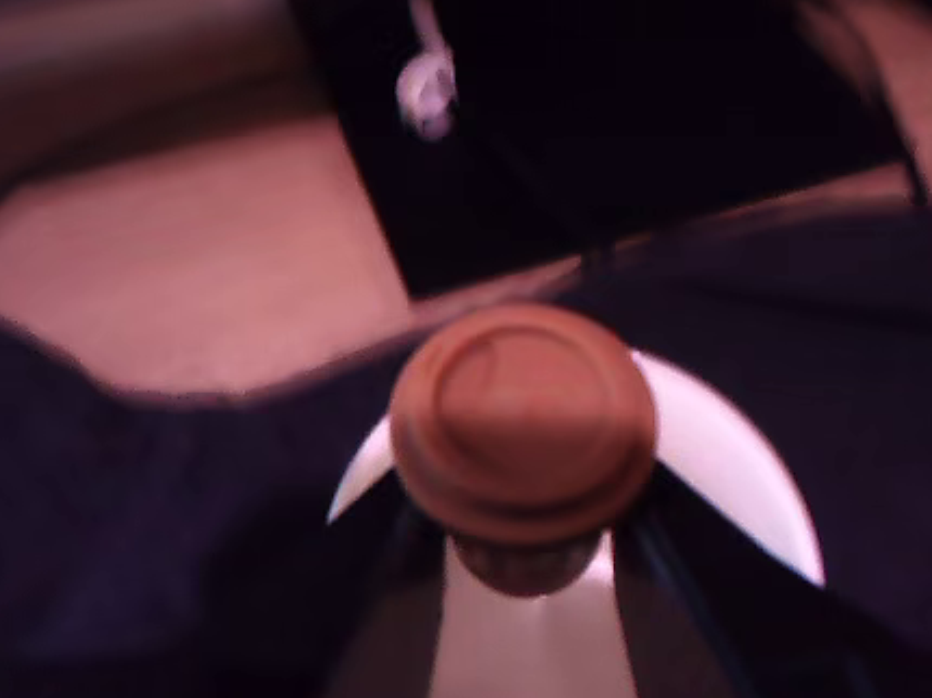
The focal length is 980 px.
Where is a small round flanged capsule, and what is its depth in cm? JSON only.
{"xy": [525, 428], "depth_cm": 10.6}
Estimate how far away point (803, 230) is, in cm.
26.5
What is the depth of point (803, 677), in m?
0.062
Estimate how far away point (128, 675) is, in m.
0.055
